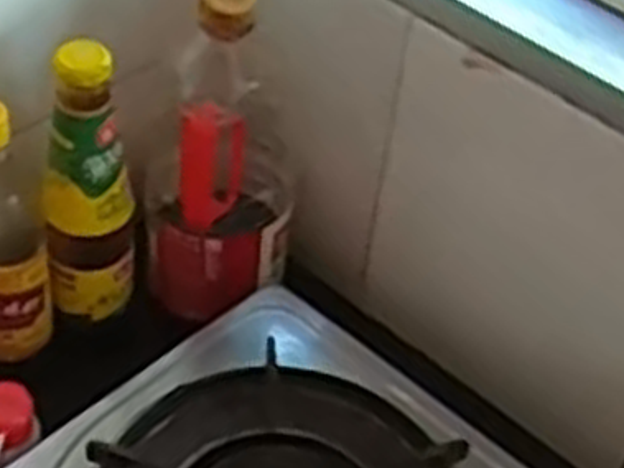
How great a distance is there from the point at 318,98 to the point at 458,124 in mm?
101

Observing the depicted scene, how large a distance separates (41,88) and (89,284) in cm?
14.5

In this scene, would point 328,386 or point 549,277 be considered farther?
point 549,277

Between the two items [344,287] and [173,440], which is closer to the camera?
[173,440]

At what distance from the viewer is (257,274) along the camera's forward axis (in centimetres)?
91.5

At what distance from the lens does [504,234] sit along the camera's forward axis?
0.933 meters

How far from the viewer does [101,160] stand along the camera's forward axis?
0.815 meters

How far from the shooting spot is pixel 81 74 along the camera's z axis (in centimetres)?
77.8

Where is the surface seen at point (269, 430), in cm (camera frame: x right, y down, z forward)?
(-2.8, 12.8, 79.3)

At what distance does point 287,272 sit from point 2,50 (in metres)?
0.282

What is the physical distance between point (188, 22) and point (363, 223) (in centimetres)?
19.9

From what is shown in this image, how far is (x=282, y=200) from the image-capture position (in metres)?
0.904

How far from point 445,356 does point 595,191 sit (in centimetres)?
17.1

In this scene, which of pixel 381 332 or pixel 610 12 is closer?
pixel 610 12

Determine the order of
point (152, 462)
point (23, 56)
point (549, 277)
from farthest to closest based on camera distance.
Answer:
point (549, 277) > point (23, 56) > point (152, 462)

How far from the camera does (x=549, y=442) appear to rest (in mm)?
934

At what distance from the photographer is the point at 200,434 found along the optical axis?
78.4 centimetres

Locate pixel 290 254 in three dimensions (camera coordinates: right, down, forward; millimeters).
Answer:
(-17, 16, 955)

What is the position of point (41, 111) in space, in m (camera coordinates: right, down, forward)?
(-0.195, -0.089, 0.877)

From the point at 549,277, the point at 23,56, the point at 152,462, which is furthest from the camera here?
the point at 549,277

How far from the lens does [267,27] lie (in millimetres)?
846

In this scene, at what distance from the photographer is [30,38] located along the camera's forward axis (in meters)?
0.843

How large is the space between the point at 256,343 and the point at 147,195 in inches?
6.36
